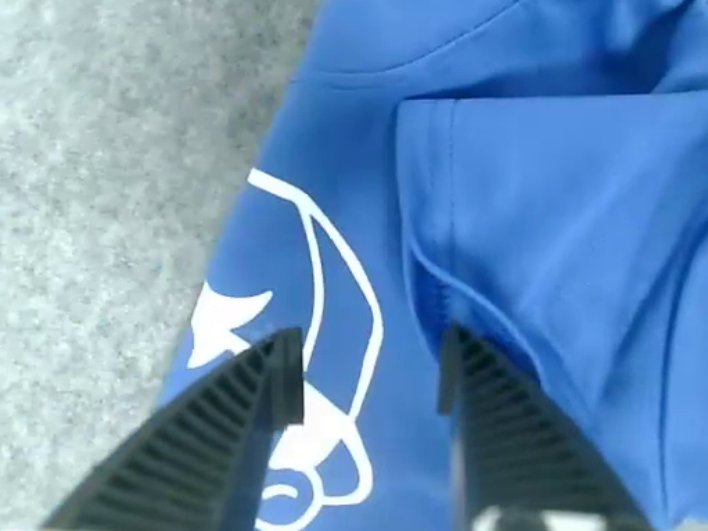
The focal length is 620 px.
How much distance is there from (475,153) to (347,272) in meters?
0.057

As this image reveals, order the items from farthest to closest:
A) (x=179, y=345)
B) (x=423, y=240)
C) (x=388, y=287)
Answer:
(x=179, y=345), (x=388, y=287), (x=423, y=240)

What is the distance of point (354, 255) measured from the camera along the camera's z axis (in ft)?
0.633

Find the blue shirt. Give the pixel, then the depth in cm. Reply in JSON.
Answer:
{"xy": [521, 183], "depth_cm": 16.3}

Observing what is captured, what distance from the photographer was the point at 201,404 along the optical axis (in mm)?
104

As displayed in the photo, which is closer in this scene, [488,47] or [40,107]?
[488,47]

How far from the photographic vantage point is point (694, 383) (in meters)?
0.173

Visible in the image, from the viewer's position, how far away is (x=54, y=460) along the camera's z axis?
22.5 cm

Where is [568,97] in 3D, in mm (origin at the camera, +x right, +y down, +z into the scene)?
(56, -44, 162)

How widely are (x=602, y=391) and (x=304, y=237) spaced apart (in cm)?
9.6

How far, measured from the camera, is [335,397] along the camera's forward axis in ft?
0.658

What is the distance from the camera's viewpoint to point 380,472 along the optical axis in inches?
7.85

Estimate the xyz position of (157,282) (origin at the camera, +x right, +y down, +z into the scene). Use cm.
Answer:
(-6.7, 0.6, 21.2)

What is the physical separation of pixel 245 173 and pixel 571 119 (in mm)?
101

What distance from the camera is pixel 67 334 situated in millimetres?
219

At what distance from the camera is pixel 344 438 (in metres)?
0.201

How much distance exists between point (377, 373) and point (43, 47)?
0.513 feet

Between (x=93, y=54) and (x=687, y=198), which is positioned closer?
(x=687, y=198)
